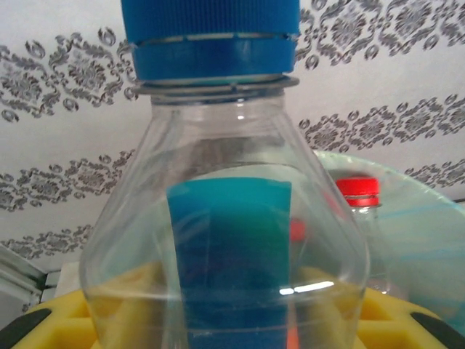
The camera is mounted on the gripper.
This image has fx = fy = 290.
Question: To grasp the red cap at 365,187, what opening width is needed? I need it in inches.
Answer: 1.0 in

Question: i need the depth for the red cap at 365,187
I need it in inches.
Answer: 7.9 in

